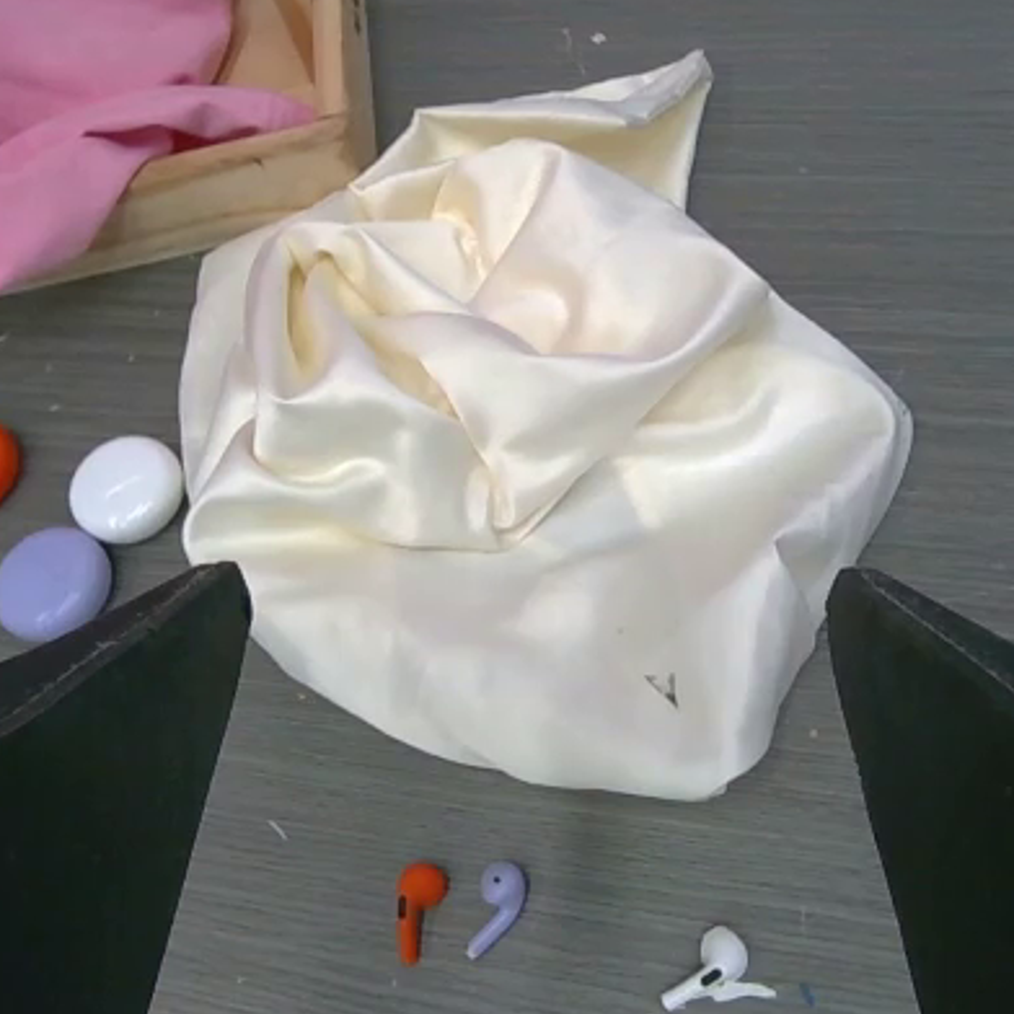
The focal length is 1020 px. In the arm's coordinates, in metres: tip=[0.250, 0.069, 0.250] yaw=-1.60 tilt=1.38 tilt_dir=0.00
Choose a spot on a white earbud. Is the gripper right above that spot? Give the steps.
White earbud: at (715, 973)
Spot straight below the gripper: (636, 842)
Error right in the image: about 0.024 m
Error up in the image: about -0.042 m
Image right, in the arm's axes = (cos(yaw), sin(yaw)) = (cos(-1.60), sin(-1.60)) = (-0.029, -1.000)
Image up, in the arm's axes = (-sin(yaw), cos(yaw)) = (1.000, -0.029)
Move = error right * image right + error up * image up = 0.024 * (-0.029, -1.000) + (-0.042) * (1.000, -0.029) = (-0.043, -0.023) m
Goal = tip + move = (0.250, 0.069) + (-0.043, -0.023) = (0.207, 0.046) m
Distance to move = sqrt((-0.043)^2 + (-0.023)^2) = 0.049 m
Lined up (within 0.02 m)? 0.049 >= 0.02, so no
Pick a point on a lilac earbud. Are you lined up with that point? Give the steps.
Lilac earbud: at (497, 904)
Spot straight below the gripper: (636, 842)
Error right in the image: about -0.048 m
Error up in the image: about -0.020 m
Image right, in the arm's axes = (cos(yaw), sin(yaw)) = (cos(-1.60), sin(-1.60)) = (-0.029, -1.000)
Image up, in the arm's axes = (-sin(yaw), cos(yaw)) = (1.000, -0.029)
Move = error right * image right + error up * image up = -0.048 * (-0.029, -1.000) + (-0.020) * (1.000, -0.029) = (-0.019, 0.049) m
Goal = tip + move = (0.250, 0.069) + (-0.019, 0.049) = (0.231, 0.118) m
Distance to move = sqrt((-0.019)^2 + 0.049^2) = 0.053 m
Lined up (within 0.02 m)? 0.053 >= 0.02, so no
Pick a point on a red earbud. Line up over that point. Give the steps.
Red earbud: at (415, 904)
Spot straight below the gripper: (636, 842)
Error right in the image: about -0.077 m
Error up in the image: about -0.020 m
Image right, in the arm's axes = (cos(yaw), sin(yaw)) = (cos(-1.60), sin(-1.60)) = (-0.029, -1.000)
Image up, in the arm's axes = (-sin(yaw), cos(yaw)) = (1.000, -0.029)
Move = error right * image right + error up * image up = -0.077 * (-0.029, -1.000) + (-0.020) * (1.000, -0.029) = (-0.018, 0.078) m
Goal = tip + move = (0.250, 0.069) + (-0.018, 0.078) = (0.232, 0.147) m
Distance to move = sqrt((-0.018)^2 + 0.078^2) = 0.080 m
Lined up to begin with (within 0.02 m)? 0.080 >= 0.02, so no
